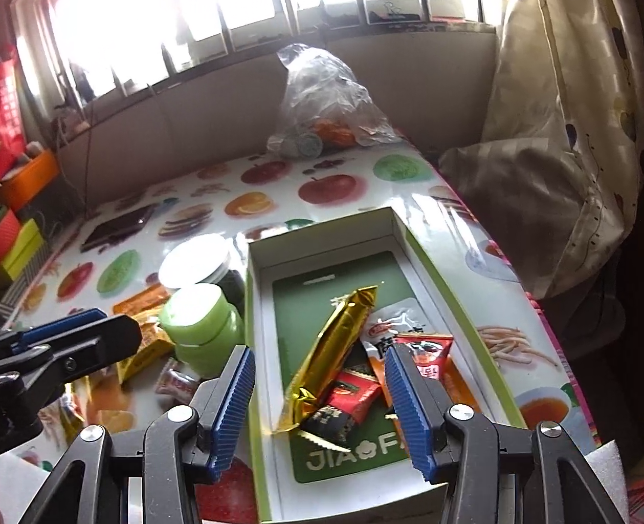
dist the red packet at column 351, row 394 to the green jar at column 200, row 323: 10.8 centimetres.
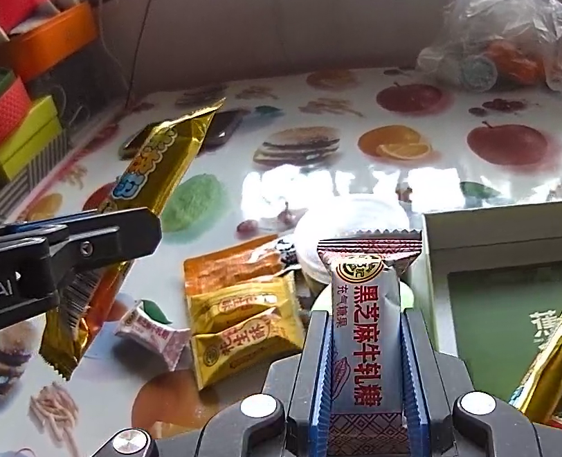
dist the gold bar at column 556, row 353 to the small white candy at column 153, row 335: 25.0 centimetres.
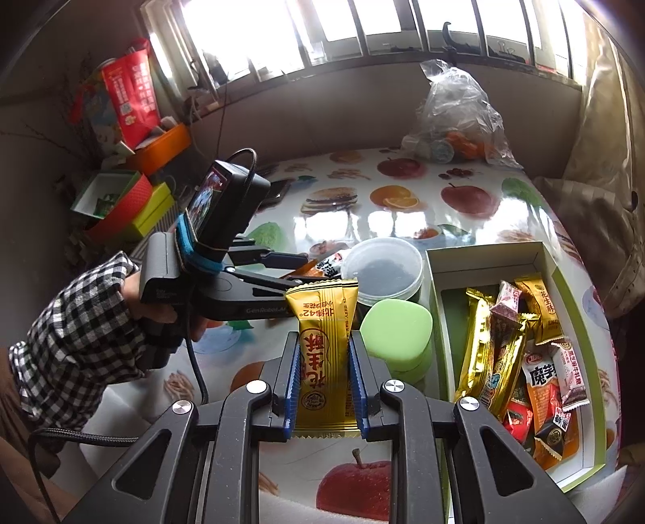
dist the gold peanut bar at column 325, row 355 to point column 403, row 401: 4.7 centimetres.
